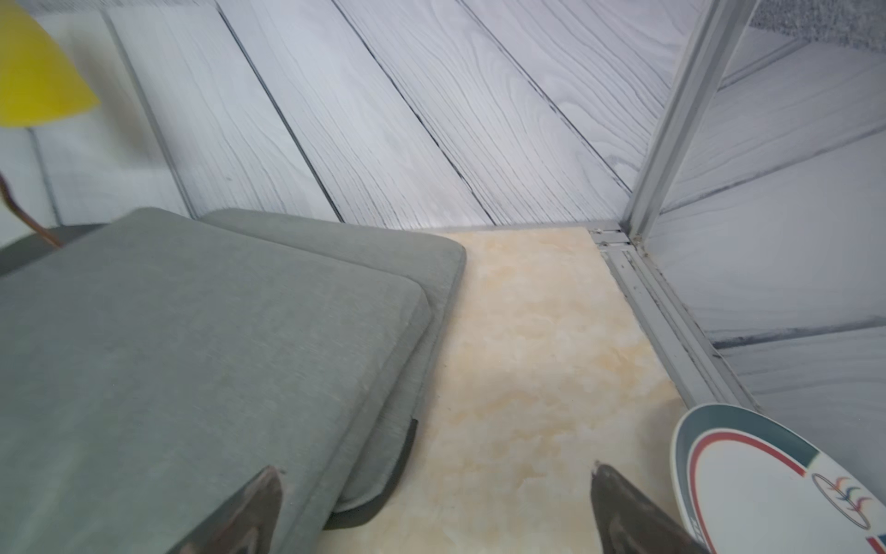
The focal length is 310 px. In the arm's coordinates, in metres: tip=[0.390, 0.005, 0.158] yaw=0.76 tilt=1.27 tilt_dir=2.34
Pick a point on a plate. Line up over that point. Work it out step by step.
Plate: at (767, 495)
Going straight down, the gripper lands at: (448, 530)
Offset right in the image ≈ 0.221 m
Offset up in the image ≈ 0.030 m
Image right, in the arm's axes = (cos(yaw), sin(yaw)) = (cos(0.76), sin(0.76)) = (0.725, 0.689)
Image up, in the arm's axes = (-sin(yaw), cos(yaw)) = (-0.689, 0.725)
Move = offset right × image right + offset up × image up = 0.221 × (0.725, 0.689) + 0.030 × (-0.689, 0.725) = (0.140, 0.174) m
Target = tip + move = (0.390, 0.005) + (0.140, 0.174) = (0.530, 0.179) m
Distance to move = √(0.140² + 0.174²) = 0.223 m
Lined up already (within 0.02 m)? 0.223 ≥ 0.02, so no
